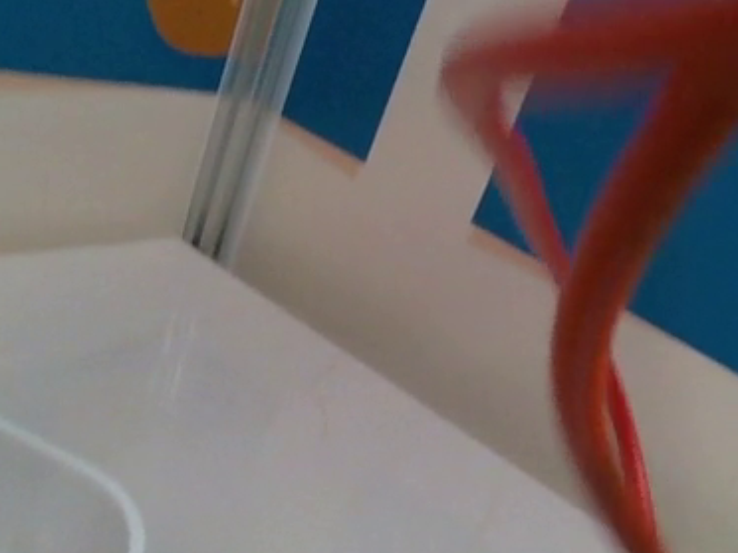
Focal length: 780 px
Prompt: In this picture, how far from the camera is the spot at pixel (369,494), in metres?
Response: The spot at pixel (369,494) sits 0.476 m from the camera.

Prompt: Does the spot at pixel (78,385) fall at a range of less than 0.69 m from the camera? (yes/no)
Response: Yes.

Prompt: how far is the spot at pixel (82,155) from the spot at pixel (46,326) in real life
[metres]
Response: The distance from the spot at pixel (46,326) to the spot at pixel (82,155) is 0.160 m.

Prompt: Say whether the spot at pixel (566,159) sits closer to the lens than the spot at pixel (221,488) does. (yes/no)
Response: No.

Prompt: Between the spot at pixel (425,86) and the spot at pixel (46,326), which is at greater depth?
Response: Of the spot at pixel (425,86) and the spot at pixel (46,326), the one with the larger depth is the spot at pixel (425,86).

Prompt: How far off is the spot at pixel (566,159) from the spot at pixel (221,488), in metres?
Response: A straight line from the spot at pixel (221,488) to the spot at pixel (566,159) would be 0.343 m long.

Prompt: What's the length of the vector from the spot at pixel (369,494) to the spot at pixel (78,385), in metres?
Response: As the crow flies, the spot at pixel (369,494) to the spot at pixel (78,385) is 0.184 m.

